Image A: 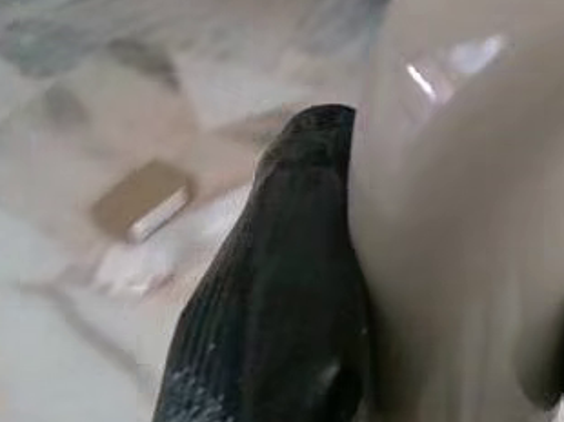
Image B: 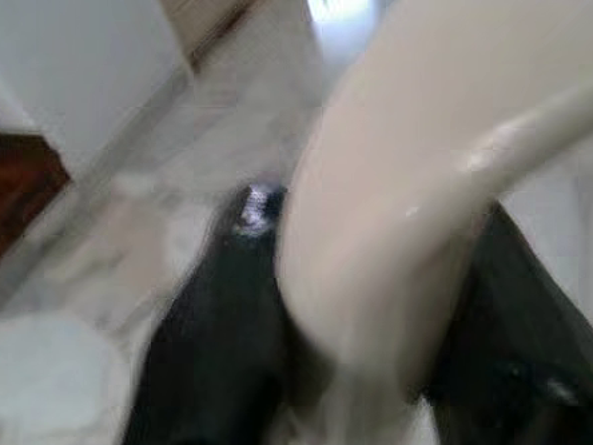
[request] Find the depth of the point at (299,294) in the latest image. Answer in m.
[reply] 0.061 m.
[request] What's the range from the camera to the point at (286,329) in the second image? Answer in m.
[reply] 0.062 m.
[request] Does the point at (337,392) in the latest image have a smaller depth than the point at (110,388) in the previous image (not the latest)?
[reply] Yes.
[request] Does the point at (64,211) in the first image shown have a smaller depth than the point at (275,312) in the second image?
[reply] No.
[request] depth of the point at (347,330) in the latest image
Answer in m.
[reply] 0.060 m.
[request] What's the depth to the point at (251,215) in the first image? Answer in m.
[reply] 0.074 m.
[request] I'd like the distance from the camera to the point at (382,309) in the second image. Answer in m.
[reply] 0.057 m.
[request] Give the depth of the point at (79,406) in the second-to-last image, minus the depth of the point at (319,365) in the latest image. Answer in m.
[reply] 0.836 m.
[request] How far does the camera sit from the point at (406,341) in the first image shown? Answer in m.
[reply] 0.066 m.
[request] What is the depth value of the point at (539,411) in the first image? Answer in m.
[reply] 0.076 m.
